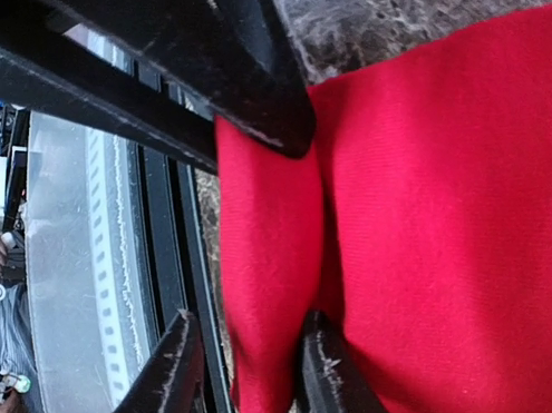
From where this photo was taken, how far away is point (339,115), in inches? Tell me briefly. From where the picture was taken, point (339,115) is about 3.1 in away.
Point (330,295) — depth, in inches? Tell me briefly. The camera sees point (330,295) at a depth of 3.1 in.
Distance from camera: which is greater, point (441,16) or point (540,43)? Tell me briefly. Of the pair point (441,16) and point (540,43), the one farther out is point (441,16).
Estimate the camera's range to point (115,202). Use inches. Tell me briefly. Point (115,202) sits 7.5 in from the camera.
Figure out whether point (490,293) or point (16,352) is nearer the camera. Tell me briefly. Out of point (16,352) and point (490,293), closest to the camera is point (490,293).
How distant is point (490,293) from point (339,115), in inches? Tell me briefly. A straight line from point (339,115) to point (490,293) would be 1.8 in long.
